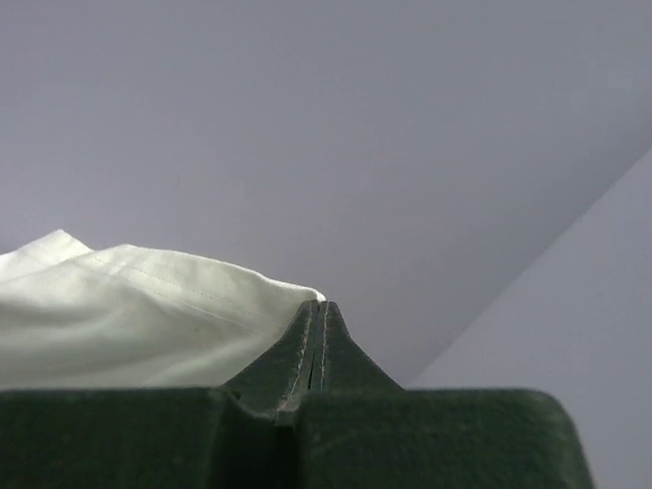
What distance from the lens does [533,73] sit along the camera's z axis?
1.910ft

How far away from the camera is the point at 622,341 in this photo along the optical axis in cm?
52.7

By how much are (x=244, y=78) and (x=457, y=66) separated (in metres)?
0.297

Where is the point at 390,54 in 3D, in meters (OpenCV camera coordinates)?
(0.088, -0.258, 0.604)

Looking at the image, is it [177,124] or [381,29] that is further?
[177,124]

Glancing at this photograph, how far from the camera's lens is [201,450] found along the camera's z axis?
3.3cm

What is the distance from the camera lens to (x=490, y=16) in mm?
561

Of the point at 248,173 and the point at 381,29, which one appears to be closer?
the point at 381,29

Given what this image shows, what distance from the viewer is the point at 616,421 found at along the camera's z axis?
499 millimetres

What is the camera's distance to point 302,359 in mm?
95

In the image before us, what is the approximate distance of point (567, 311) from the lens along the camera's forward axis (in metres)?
0.607

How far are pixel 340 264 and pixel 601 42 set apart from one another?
1.571 ft

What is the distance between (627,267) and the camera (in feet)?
1.826

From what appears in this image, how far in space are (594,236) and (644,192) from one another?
0.083 meters

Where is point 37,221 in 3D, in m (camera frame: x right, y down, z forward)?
(-0.500, -0.039, 0.777)

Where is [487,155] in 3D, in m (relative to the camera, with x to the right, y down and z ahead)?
(0.237, -0.131, 0.645)

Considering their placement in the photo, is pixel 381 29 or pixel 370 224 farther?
pixel 370 224

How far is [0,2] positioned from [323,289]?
2.058 feet

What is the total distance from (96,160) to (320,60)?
0.391 meters

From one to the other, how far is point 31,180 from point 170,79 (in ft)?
1.008

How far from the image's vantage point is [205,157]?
698 mm
